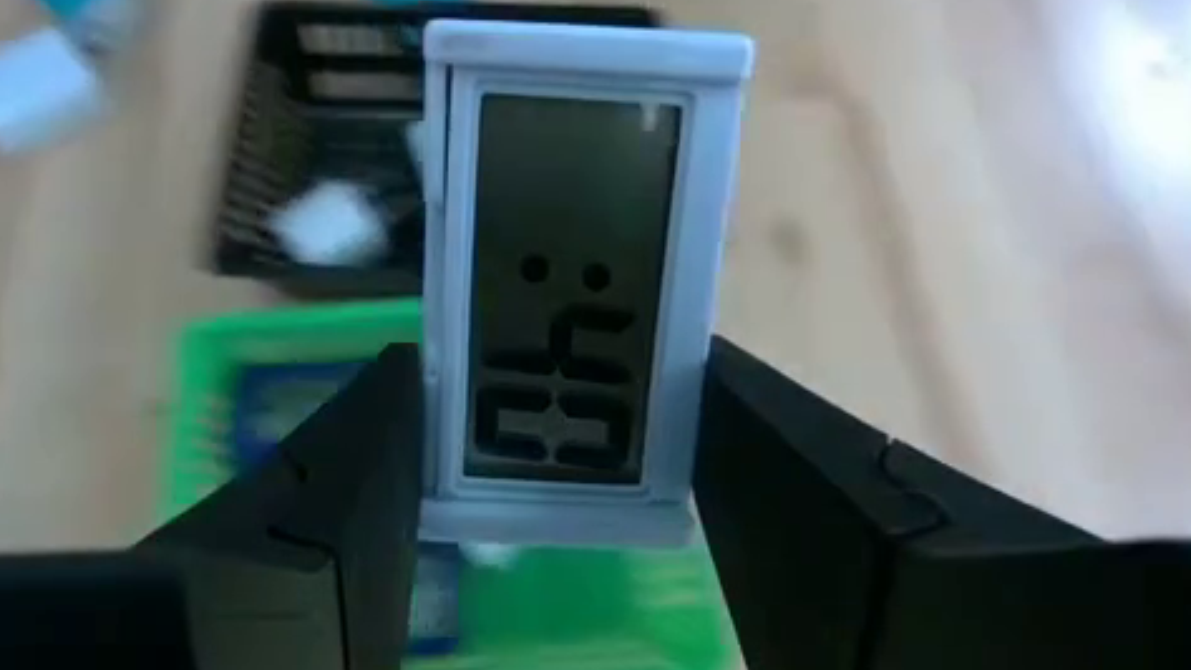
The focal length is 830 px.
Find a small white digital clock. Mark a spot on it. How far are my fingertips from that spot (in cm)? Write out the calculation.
Where the fingertips would meet: pixel (574, 386), depth ≈ 10.9 cm
Small white digital clock: pixel (580, 290), depth ≈ 9.2 cm
Forward = object depth - fingertip depth = 9.2 - 10.9 = -1.7 cm
Right of the fingertips ≈ -0.1 cm
Down from the fingertips ≈ -1.4 cm
Total distance = √(forward² + right² + down²) = √((-1.7)² + (-0.1)² + (-1.4)²) = 2.2 cm
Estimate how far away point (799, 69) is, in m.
0.364
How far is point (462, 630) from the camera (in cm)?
25.8
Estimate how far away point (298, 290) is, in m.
0.292
